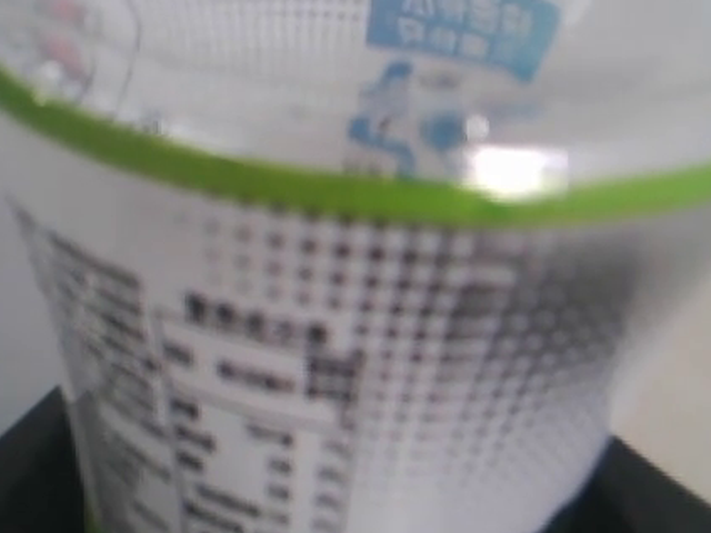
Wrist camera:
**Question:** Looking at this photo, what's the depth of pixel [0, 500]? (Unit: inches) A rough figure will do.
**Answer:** 3

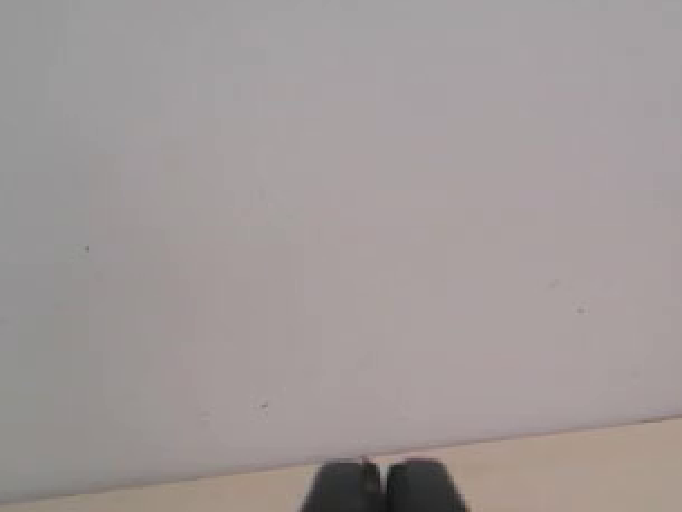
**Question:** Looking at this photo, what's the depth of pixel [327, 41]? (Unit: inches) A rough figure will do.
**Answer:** 25

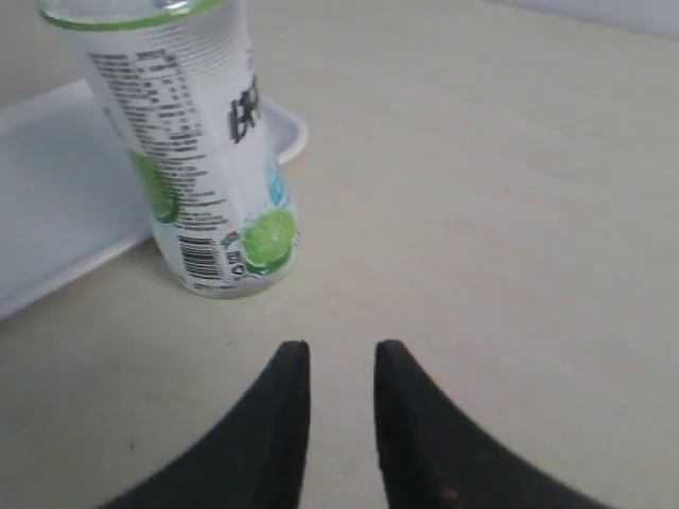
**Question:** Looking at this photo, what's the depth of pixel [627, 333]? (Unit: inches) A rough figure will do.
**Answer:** 9

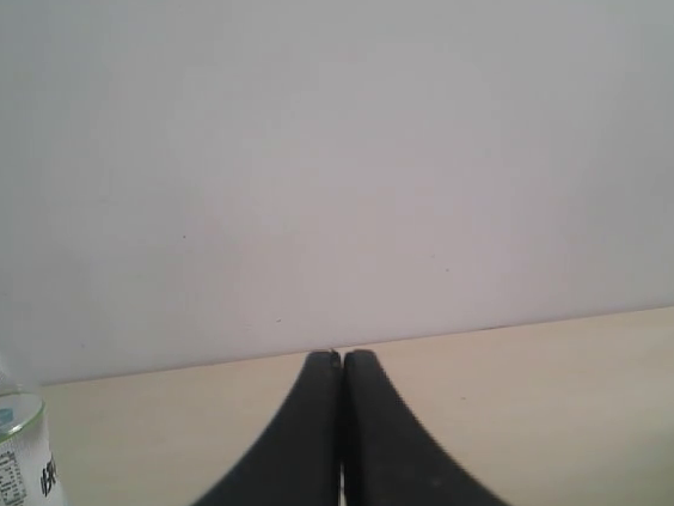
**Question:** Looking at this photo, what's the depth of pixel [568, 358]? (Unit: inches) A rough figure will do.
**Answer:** 26

